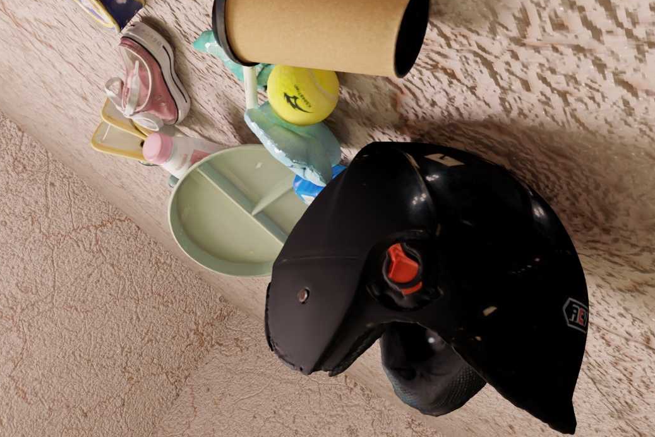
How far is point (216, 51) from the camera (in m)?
0.577
